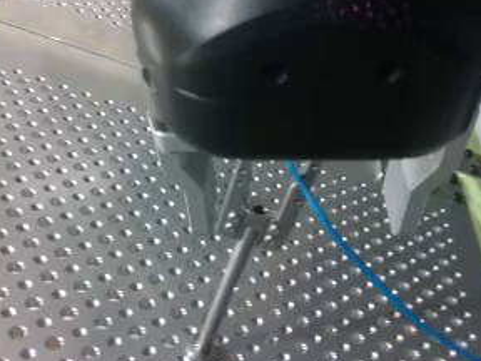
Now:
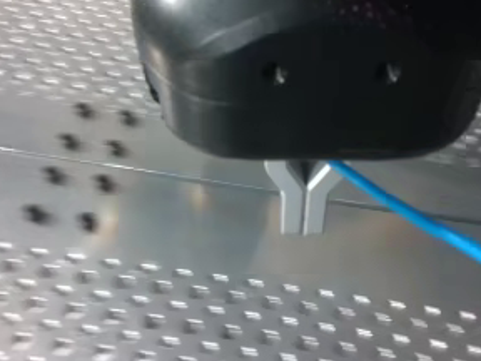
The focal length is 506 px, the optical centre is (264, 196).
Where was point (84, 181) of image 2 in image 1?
out of view
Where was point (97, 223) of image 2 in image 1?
out of view
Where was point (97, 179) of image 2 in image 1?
out of view
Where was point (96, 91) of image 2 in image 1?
out of view
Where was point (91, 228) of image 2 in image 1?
out of view
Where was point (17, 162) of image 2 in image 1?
out of view
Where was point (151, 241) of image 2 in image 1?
out of view
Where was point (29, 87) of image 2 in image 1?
out of view
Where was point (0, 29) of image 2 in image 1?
out of view
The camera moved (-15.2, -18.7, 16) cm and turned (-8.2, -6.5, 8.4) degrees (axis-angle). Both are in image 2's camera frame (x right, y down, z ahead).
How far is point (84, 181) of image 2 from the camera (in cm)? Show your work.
Match in image 1: out of view, so can't triangulate
Estimated depth ≈ 31.5 cm
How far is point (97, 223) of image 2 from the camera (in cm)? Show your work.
Match in image 1: out of view, so can't triangulate
Estimated depth ≈ 29.7 cm
